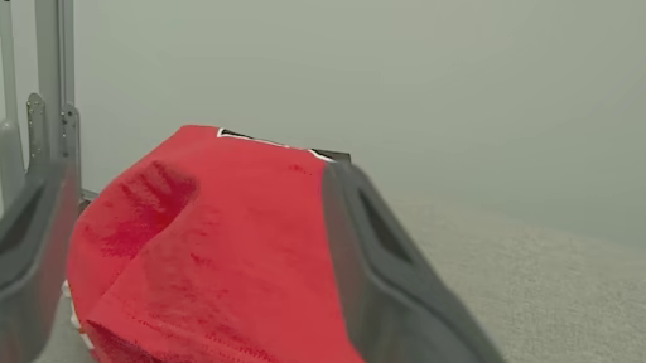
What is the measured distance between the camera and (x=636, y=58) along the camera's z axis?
2.528 ft

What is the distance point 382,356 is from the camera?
0.087m

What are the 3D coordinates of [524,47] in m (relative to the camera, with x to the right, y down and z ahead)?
(0.233, -0.162, 0.793)

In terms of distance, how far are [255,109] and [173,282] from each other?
0.630 meters

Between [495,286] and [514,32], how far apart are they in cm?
42.7

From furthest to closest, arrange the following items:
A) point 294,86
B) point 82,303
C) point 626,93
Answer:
point 294,86, point 626,93, point 82,303

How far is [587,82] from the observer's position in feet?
2.602

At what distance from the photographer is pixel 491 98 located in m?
0.826

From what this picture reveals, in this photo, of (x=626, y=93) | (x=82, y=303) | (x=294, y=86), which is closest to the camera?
(x=82, y=303)

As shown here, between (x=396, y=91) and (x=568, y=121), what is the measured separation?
0.201 metres

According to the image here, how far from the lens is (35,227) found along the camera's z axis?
0.082 meters

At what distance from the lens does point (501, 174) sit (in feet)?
2.824

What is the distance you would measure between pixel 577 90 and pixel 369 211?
2.509 ft

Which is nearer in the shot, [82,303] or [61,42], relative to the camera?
[82,303]

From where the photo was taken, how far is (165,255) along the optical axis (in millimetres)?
308

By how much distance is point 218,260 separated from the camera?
0.300 meters

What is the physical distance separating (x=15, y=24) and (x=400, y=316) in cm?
92.1

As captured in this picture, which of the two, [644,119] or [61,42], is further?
[61,42]

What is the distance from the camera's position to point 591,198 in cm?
84.6

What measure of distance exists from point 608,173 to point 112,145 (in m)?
0.711

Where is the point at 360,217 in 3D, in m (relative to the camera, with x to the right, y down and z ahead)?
(0.005, 0.005, 0.096)

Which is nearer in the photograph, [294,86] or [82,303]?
[82,303]

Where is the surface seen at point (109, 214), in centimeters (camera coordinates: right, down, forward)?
(-12.1, 2.0, 33.8)
